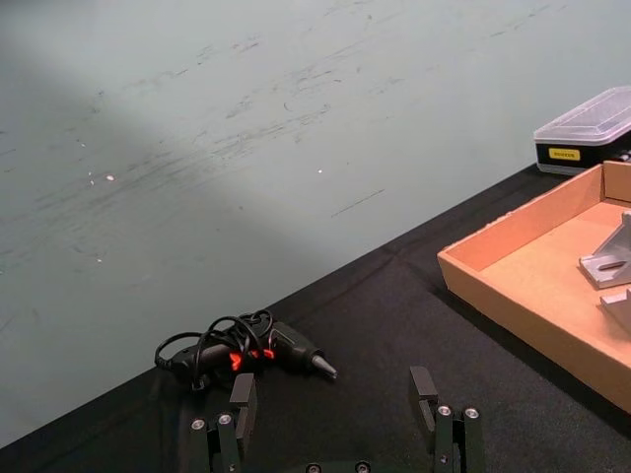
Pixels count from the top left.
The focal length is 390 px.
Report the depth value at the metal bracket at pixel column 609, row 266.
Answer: 30.1 centimetres.
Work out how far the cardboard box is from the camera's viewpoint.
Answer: 34.0 centimetres, roughly.
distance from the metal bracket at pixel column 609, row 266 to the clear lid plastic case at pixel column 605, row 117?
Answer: Looks like 23.6 centimetres.
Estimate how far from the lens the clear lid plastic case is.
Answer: Looks like 44.3 centimetres.
